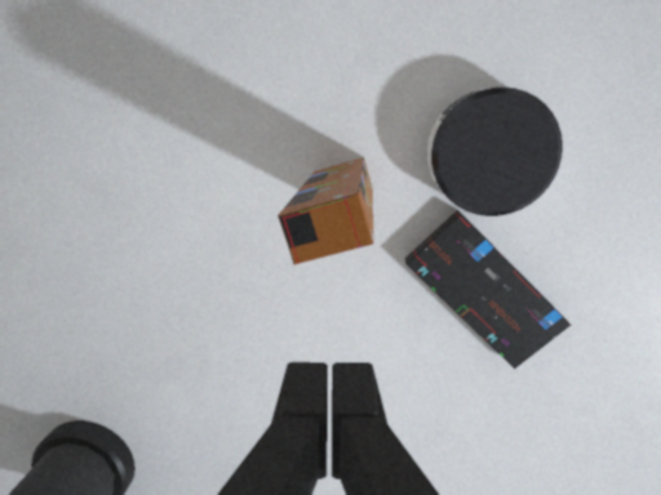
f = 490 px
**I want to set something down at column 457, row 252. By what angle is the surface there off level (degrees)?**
0°

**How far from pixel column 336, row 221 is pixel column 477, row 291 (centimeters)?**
18.7 centimetres

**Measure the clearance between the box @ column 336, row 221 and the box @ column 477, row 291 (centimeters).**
5.6 centimetres

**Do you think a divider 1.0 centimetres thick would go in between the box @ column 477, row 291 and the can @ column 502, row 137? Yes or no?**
no

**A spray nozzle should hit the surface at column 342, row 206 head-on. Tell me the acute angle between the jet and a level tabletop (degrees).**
89°

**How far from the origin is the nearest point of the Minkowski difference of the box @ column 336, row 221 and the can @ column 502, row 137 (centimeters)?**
4.3 centimetres

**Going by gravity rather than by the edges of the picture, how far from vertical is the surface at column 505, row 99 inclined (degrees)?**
88°

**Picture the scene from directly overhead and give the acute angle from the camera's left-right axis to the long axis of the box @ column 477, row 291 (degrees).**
44°

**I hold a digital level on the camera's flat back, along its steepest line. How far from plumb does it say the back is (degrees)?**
73°

